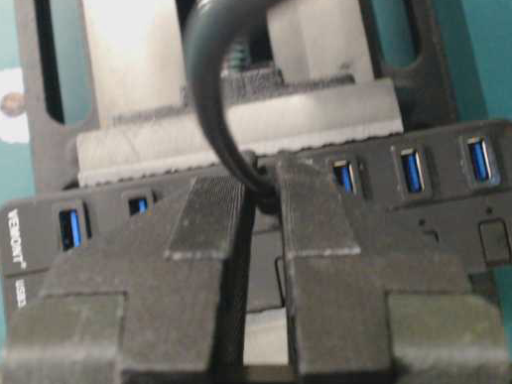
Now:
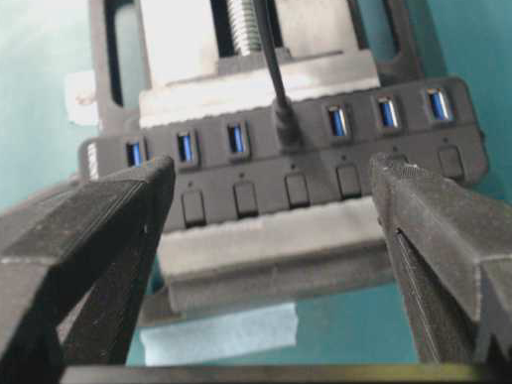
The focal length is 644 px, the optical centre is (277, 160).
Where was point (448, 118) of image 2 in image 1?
[493, 180]
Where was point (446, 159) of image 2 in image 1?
[488, 237]
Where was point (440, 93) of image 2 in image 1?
[483, 144]
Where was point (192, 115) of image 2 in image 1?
[150, 168]
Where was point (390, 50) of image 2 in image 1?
[407, 51]
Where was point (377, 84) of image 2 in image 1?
[399, 128]
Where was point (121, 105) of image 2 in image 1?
[60, 121]
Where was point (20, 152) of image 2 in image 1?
out of view
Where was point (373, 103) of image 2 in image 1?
[394, 157]
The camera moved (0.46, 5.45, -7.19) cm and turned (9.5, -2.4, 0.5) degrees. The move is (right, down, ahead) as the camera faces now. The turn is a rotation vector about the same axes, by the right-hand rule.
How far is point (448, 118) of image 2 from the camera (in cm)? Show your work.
Same point in image 1: (493, 180)
Lens distortion: small
Without the rotation = (493, 180) rotated by (-9.5, 2.4, -0.5) degrees = (529, 288)
Disparity in y = 288 - 118 = 170 px
Pixels from centre = 288 - 160 = 128 px
Depth = (focal length · move down - pixels from centre · move ahead) / disparity = (644 · 5.45 - 128 · (-7.19)) / 170 = (3509.8 - (-920.32)) / 170 = 4430.12 / 170 = 26.1 cm
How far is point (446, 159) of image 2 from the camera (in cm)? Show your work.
Same point in image 1: (488, 237)
Lens distortion: small
Without the rotation = (488, 237) rotated by (-9.5, 2.4, -0.5) degrees = (527, 349)
Disparity in y = 349 - 159 = 190 px
Pixels from centre = 349 - 160 = 189 px
Depth = (focal length · move down - pixels from centre · move ahead) / disparity = (644 · 5.45 - 189 · (-7.19)) / 190 = (3509.8 - (-1358.91)) / 190 = 4868.71 / 190 = 25.6 cm
